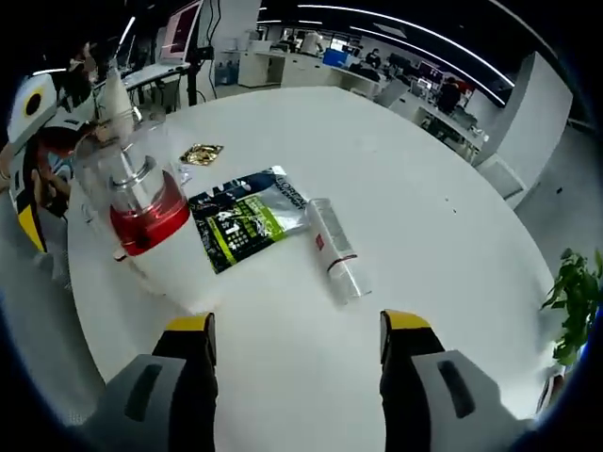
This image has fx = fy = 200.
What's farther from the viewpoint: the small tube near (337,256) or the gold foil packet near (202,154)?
The gold foil packet.
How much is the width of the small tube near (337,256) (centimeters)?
~3.3 cm.
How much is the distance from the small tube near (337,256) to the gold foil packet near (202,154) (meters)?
~0.275 m.
